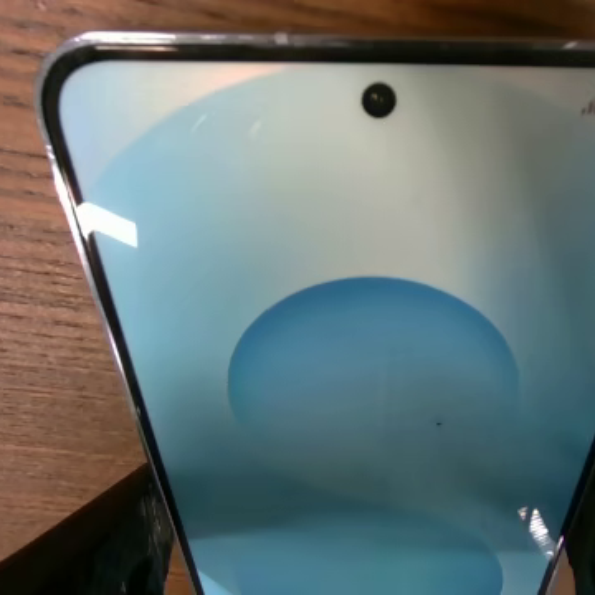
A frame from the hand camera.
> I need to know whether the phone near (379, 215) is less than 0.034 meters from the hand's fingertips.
no
